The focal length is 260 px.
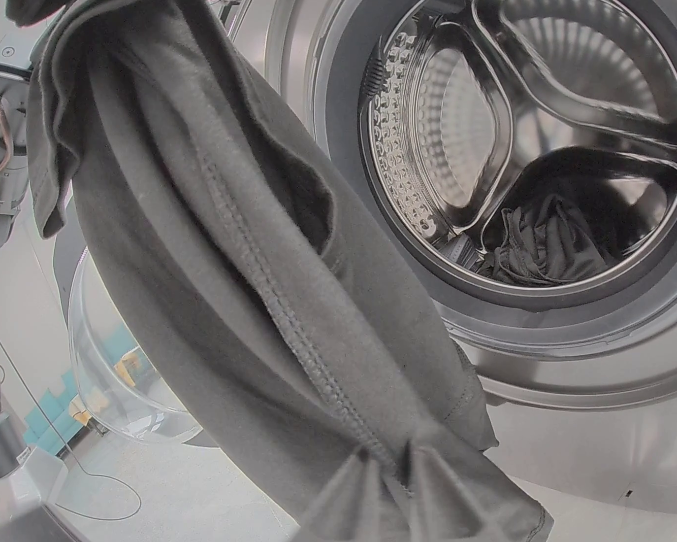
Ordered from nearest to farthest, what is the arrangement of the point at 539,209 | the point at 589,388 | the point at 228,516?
the point at 589,388
the point at 539,209
the point at 228,516

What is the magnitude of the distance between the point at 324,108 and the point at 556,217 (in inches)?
11.19

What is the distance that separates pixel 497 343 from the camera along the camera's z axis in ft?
0.63

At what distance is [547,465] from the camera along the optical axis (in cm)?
19.5

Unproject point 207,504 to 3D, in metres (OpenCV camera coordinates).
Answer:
(-0.411, 0.630, 0.518)

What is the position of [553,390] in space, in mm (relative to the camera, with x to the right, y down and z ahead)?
(189, 104, 161)

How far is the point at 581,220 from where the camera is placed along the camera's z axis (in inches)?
8.44

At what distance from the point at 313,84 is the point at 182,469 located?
1.10 metres

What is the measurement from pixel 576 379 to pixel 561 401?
3.4 cm

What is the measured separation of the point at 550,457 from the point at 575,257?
9.54 inches

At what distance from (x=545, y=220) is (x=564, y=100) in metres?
0.18

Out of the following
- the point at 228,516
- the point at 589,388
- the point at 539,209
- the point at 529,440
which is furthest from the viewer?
the point at 228,516

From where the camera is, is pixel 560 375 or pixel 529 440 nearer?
pixel 560 375

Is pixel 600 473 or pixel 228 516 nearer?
pixel 600 473

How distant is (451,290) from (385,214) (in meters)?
0.11

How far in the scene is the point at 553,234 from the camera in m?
0.23

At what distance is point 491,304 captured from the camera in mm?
221

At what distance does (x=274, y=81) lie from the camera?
239 mm

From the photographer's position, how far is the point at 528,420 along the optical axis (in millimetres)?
194

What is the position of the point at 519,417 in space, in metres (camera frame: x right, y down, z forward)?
(0.191, 0.156, 0.202)

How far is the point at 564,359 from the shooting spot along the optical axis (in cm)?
14.4

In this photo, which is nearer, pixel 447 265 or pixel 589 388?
pixel 589 388

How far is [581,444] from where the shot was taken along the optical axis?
0.482 ft
